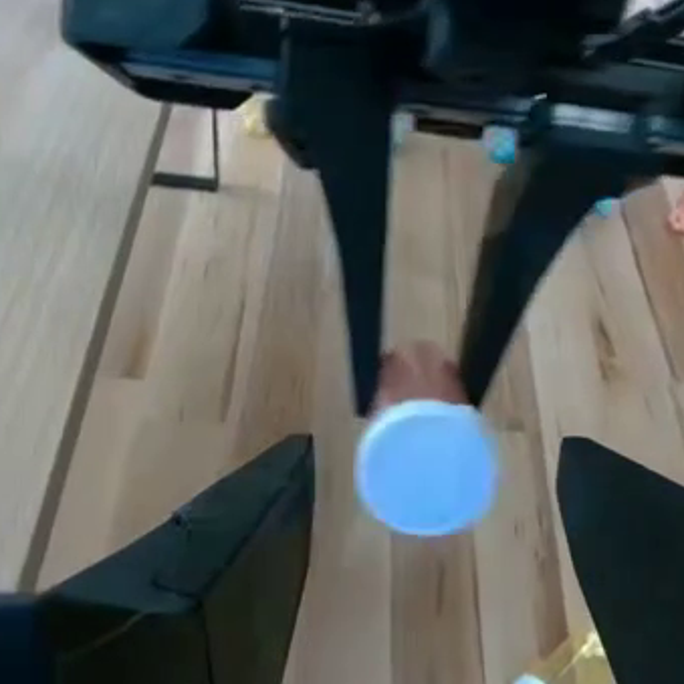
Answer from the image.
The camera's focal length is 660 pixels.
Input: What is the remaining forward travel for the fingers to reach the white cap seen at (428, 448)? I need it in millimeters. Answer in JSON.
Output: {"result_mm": 13}
